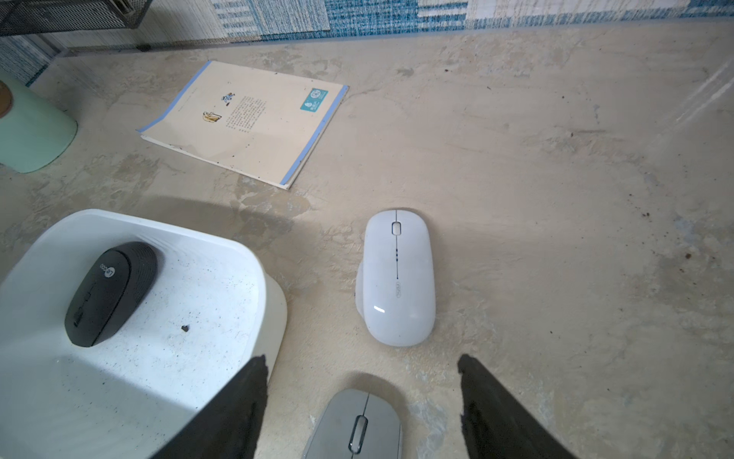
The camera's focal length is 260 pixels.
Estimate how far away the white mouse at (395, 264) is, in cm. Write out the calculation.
Actual size ≈ 11.1 cm
Edge pixels: (395, 210), (395, 345)
Apparent size = 345 - 210 = 135 px
Distance = focal length · actual size / apparent size = 260 · 11.1 / 135 = 21.4 cm
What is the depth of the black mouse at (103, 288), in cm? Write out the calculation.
Actual size ≈ 5.6 cm
Edge pixels: (85, 276), (134, 310)
Apparent size = √((134 - 85)² + (310 - 276)²) = 60 px
Distance = focal length · actual size / apparent size = 260 · 5.6 / 60 = 24.3 cm
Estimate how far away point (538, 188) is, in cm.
25.0
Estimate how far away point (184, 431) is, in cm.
6.3
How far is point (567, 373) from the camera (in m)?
0.19
